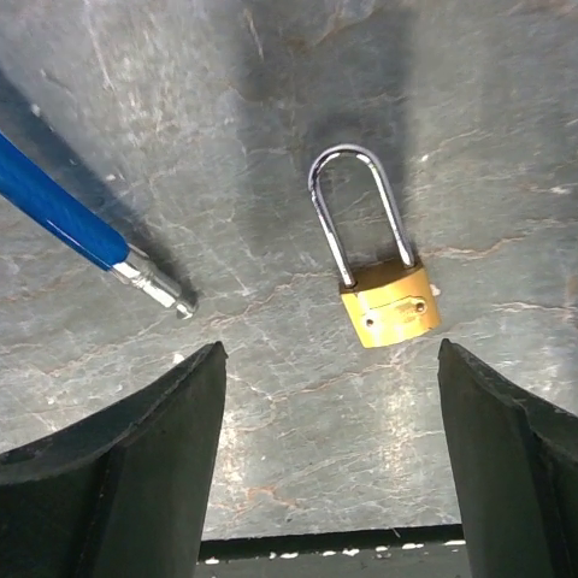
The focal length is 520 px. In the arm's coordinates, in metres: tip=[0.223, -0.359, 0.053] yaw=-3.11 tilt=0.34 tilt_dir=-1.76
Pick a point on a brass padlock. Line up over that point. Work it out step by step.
Brass padlock: pixel (389, 301)
Going straight down, the gripper lands at: (323, 282)
Gap right in the picture ≈ 0.022 m
Gap up in the picture ≈ -0.001 m
Picture right, in the arm's axes = (cos(yaw), sin(yaw)) = (cos(-3.11), sin(-3.11)) = (-1.000, -0.032)
Picture up, in the arm's axes = (-sin(yaw), cos(yaw)) = (0.032, -1.000)
Move = gap right × picture right + gap up × picture up = 0.022 × (-1.000, -0.032) + (-0.001) × (0.032, -1.000) = (-0.022, 0.000) m
Goal = tip + move = (0.223, -0.359) + (-0.022, 0.000) = (0.201, -0.359) m
Distance to move = √((-0.022)² + 0.000²) = 0.022 m
Lined up before the move (within 0.02 m)? 0.022 ≥ 0.02, so no
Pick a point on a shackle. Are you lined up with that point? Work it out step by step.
Shackle: pixel (347, 149)
Going straight down, the gripper lands at: (323, 282)
Gap right in the picture ≈ 0.008 m
Gap up in the picture ≈ 0.048 m
Picture right, in the arm's axes = (cos(yaw), sin(yaw)) = (cos(-3.11), sin(-3.11)) = (-1.000, -0.032)
Picture up, in the arm's axes = (-sin(yaw), cos(yaw)) = (0.032, -1.000)
Move = gap right × picture right + gap up × picture up = 0.008 × (-1.000, -0.032) + 0.048 × (0.032, -1.000) = (-0.006, -0.048) m
Goal = tip + move = (0.223, -0.359) + (-0.006, -0.048) = (0.217, -0.407) m
Distance to move = √((-0.006)² + (-0.048)²) = 0.048 m
Lined up (within 0.02 m)? 0.048 ≥ 0.02, so no
